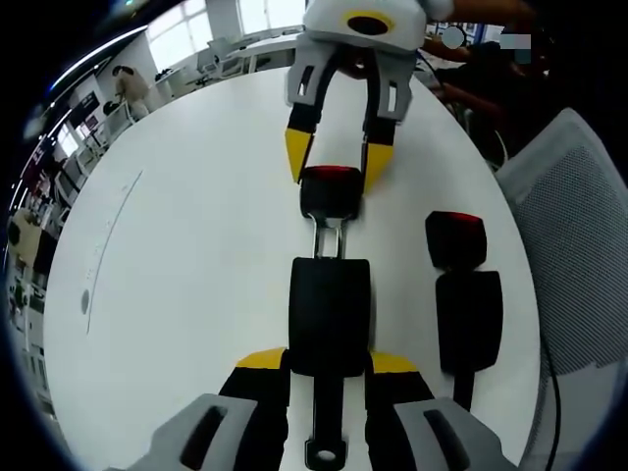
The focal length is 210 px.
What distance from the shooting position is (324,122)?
0.250 metres

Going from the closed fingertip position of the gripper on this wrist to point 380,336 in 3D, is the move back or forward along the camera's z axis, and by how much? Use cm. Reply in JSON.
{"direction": "forward", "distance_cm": 2.2}

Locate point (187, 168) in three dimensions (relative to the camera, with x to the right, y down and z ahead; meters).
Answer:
(-0.189, -0.115, 0.229)

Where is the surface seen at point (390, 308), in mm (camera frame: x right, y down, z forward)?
(50, 43, 146)

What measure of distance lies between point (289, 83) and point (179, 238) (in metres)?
0.182

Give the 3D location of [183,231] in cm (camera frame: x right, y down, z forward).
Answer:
(-14.6, -2.1, 18.3)

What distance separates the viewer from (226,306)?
0.150m

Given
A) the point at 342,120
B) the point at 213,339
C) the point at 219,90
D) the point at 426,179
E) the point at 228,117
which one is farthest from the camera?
the point at 219,90

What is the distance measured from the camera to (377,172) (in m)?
0.167

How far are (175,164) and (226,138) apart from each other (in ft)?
0.297

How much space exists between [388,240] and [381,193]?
5.1 cm

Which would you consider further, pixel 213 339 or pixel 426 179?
pixel 426 179

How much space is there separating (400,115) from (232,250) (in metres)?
0.186

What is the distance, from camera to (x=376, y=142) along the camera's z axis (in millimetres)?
152

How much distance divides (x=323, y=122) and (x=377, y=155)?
5.64 inches

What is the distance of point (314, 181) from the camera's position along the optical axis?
0.168 metres

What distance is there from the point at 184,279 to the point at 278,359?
0.130 m

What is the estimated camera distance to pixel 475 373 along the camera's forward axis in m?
0.116

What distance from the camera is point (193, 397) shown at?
0.382ft

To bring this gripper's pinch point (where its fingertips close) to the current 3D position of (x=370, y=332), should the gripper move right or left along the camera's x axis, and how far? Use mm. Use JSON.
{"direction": "right", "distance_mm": 31}

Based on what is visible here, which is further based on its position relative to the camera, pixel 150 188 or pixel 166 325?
pixel 150 188

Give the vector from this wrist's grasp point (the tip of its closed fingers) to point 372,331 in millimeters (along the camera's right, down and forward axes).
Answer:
(32, -1, 24)

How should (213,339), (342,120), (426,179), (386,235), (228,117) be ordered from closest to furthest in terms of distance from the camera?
(213,339)
(386,235)
(426,179)
(342,120)
(228,117)

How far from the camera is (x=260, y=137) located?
9.48 inches

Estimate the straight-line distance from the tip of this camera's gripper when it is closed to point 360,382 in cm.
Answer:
4.2

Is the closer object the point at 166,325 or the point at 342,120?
the point at 166,325

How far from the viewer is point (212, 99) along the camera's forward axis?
1.174 ft
